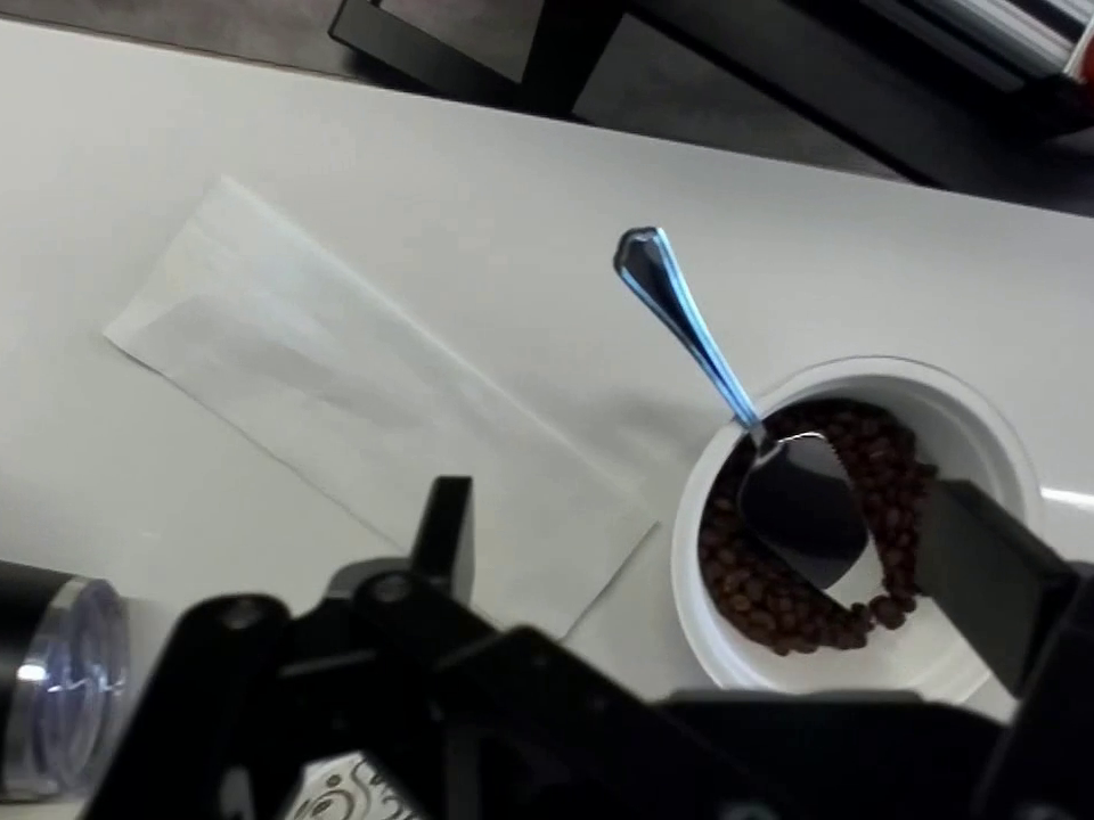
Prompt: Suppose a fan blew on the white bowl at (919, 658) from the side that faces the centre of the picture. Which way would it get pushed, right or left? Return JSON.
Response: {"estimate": "right"}

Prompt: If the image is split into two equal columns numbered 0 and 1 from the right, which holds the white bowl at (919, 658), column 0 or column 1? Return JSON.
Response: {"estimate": "column 0"}

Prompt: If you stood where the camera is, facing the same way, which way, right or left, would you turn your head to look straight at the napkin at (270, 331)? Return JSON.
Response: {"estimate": "left"}

